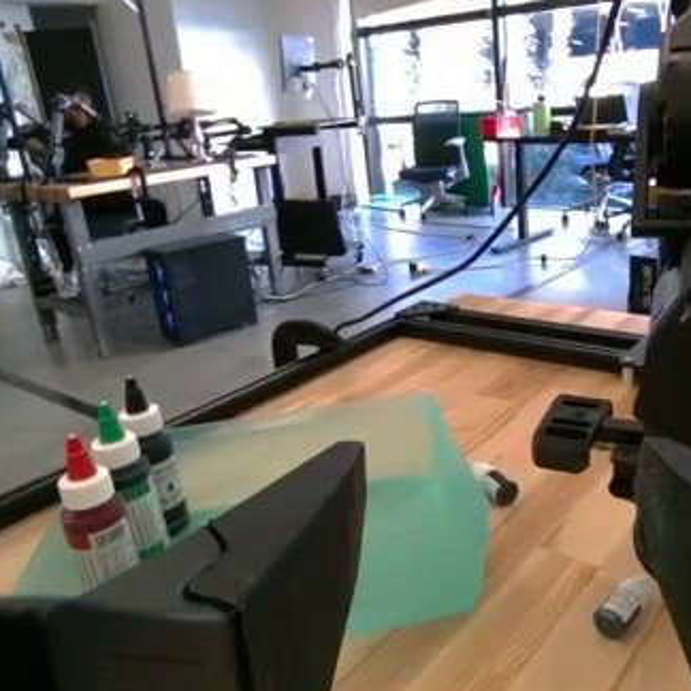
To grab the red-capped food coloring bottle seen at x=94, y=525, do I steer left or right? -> Left
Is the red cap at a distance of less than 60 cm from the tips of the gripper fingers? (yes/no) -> Yes
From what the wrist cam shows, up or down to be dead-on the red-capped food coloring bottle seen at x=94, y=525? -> Down
